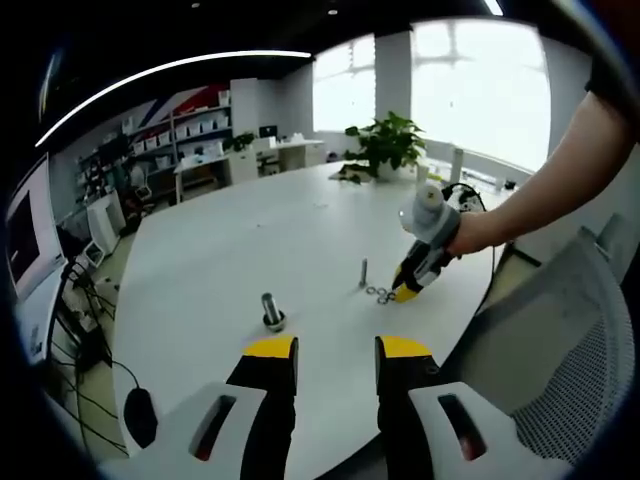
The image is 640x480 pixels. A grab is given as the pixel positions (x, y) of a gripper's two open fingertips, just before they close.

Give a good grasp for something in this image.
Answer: [[262, 326], [278, 297]]

